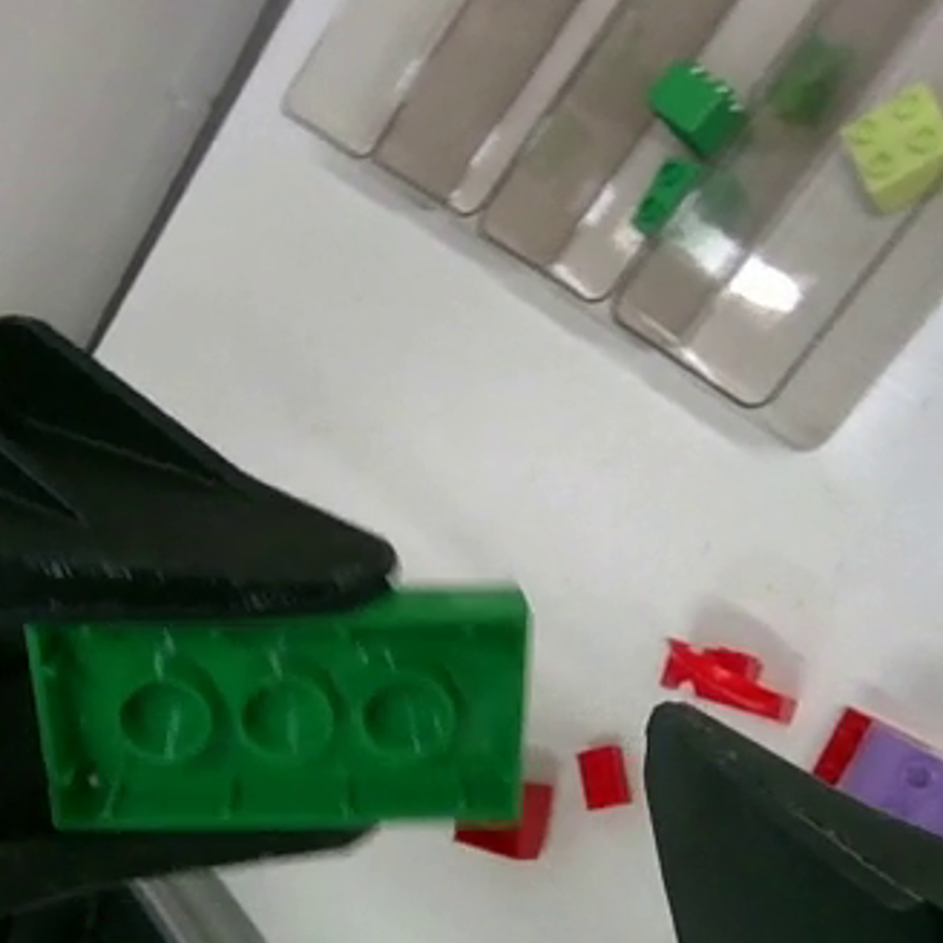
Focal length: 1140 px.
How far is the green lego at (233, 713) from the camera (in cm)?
15.1
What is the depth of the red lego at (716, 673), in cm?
40.6
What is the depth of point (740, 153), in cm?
42.8
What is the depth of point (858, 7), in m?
0.450
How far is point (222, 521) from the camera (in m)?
0.145
